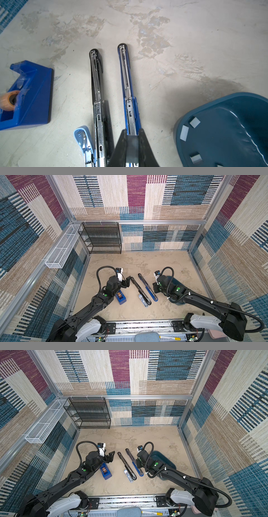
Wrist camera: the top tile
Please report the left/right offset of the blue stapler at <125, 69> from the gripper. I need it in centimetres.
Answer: Left by 1.5 cm.
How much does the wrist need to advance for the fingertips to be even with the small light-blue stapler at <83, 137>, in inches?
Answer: 2.8 in.
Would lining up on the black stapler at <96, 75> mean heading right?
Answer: No.
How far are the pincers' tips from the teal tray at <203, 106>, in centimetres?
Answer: 12.9 cm.
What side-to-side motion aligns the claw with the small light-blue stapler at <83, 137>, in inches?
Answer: Left by 4.1 in.
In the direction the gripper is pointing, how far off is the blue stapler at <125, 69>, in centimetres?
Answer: 15.9 cm.
